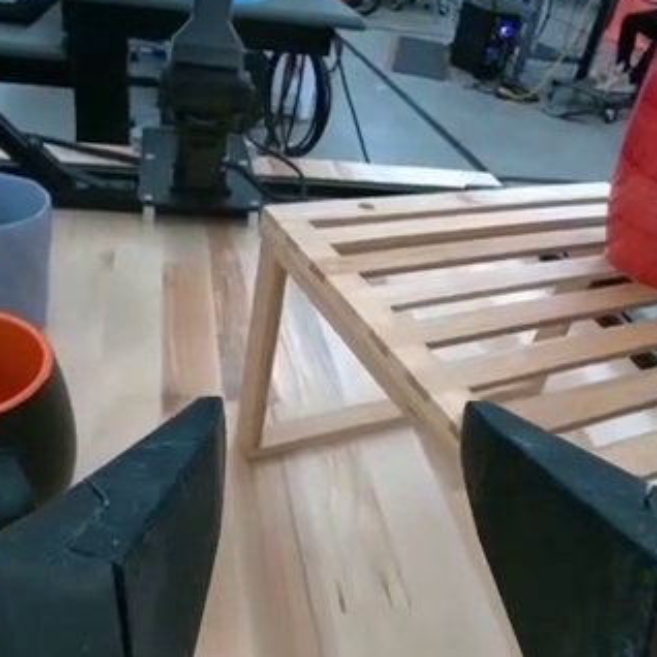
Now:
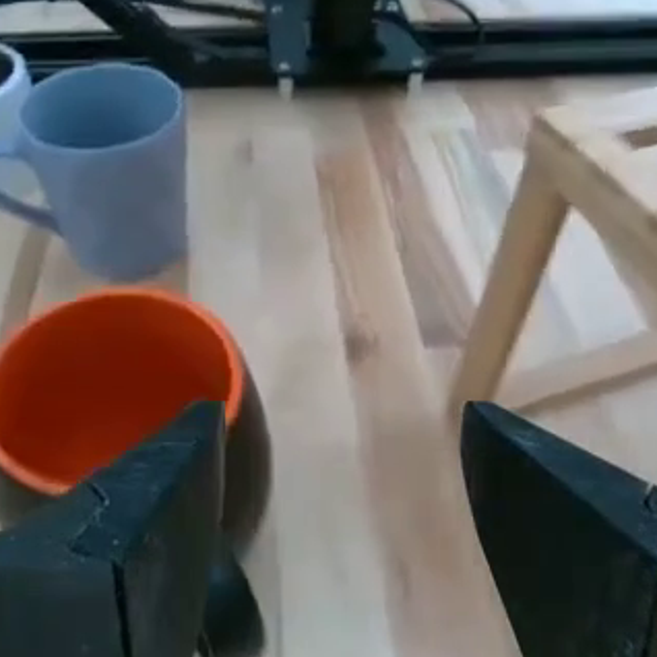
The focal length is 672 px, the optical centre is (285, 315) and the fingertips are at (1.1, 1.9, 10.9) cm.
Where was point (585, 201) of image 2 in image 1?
[287, 263]
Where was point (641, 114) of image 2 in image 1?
[328, 212]
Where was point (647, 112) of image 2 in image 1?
[332, 211]
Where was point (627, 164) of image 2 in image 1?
[306, 235]
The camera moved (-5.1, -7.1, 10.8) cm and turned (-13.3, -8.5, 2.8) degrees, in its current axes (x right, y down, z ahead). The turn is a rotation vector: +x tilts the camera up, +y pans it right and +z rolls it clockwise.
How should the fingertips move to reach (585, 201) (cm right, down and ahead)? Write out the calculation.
In image 1: (287, 263)
Lens distortion: small
With the camera's turn undone = (287, 263) rotated by (13.3, 8.5, -2.8) degrees = (384, 96)
Shift in x = 384 - 585 = -201 px
Pixels from centre = 384 - 285 = 99 px
Depth = (focal length * move right - pixels from centre * move ahead) / shift = (672 * (-5.1) - 99 * 10.8) / (-201) = (-3427.2 - 1069.2) / (-201) = -4496.4 / (-201) = 22.4 cm
Right of the camera = (x - centre x) * depth / focal length = (585 - 285) * 22.4 / 672 = 10.0 cm
Down from the camera = (y - centre y) * depth / focal length = (201 - 315) * 22.4 / 672 = -3.8 cm
From the fingertips = (right, down, depth) - fingertips = (10.0, -3.8, 22.4) - (1.1, 1.9, 10.9) = (8.9, -5.7, 11.5) cm
Would the fingertips close on that exact spot? no
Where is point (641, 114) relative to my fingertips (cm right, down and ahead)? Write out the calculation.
In image 1: (328, 212)
Lens distortion: small
With the camera's turn undone = (328, 212) rotated by (13.3, 8.5, -2.8) degrees = (427, 34)
Shift in x = 427 - 641 = -214 px
Pixels from centre = 427 - 285 = 142 px
Depth = (focal length * move right - pixels from centre * move ahead) / shift = (672 * (-5.1) - 142 * 10.8) / (-214) = (-3427.2 - 1533.6) / (-214) = -4960.8 / (-214) = 23.2 cm
Right of the camera = (x - centre x) * depth / focal length = (641 - 285) * 23.2 / 672 = 12.3 cm
Down from the camera = (y - centre y) * depth / focal length = (114 - 315) * 23.2 / 672 = -6.9 cm
From the fingertips = (right, down, depth) - fingertips = (12.3, -6.9, 23.2) - (1.1, 1.9, 10.9) = (11.2, -8.8, 12.3) cm
Would the fingertips close on that exact spot? no
